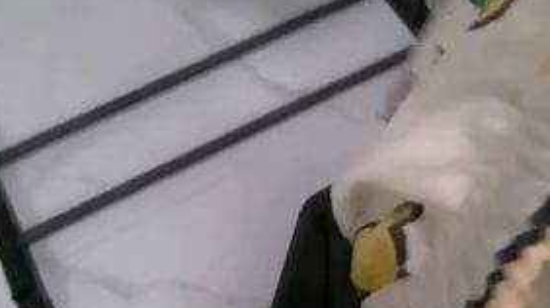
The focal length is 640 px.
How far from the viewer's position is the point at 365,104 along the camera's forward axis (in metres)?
0.988

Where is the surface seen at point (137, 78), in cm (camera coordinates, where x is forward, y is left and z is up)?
(103.3, 21.9, 11.7)

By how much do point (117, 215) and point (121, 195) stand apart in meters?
0.031

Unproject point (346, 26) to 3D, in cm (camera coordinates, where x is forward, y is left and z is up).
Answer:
(106.5, -11.6, 20.7)

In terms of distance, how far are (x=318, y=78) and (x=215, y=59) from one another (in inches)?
6.63

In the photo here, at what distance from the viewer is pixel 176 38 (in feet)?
3.517

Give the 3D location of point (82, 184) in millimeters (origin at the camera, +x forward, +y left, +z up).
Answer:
(938, 282, -46)

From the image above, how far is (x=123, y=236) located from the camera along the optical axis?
892 mm

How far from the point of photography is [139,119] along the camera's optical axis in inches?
39.05

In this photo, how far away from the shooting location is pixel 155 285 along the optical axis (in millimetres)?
853

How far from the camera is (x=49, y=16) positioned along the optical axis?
110.2cm

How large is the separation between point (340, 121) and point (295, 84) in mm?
98

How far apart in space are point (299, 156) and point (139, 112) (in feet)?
0.852

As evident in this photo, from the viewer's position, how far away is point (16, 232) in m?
0.882

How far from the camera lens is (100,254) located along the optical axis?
87.9cm

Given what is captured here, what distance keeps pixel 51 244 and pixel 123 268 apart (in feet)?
0.364

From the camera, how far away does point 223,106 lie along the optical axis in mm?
999

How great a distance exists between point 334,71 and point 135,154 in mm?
336
